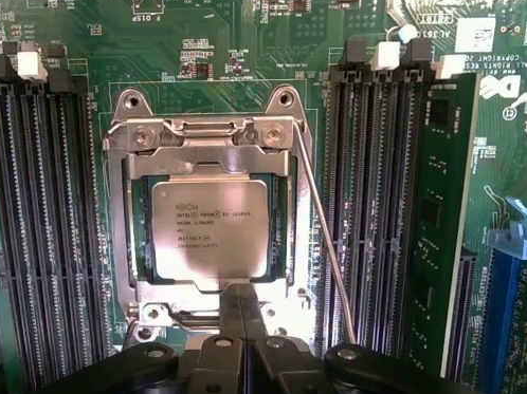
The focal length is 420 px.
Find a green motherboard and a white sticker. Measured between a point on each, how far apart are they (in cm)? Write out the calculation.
Green motherboard: at (203, 18), depth ≈ 14.6 cm
White sticker: at (474, 32), depth ≈ 14.5 cm
Difference across the image ≈ 9.6 cm
Depth difference = 14.6 - 14.5 = 0.1 cm
Distance = √(difference across the image² + depth difference²) = √(9.6² + 0.1²) = 9.6 cm
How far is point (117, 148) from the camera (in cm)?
15.2
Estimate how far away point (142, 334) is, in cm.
17.4
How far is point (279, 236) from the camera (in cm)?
15.8
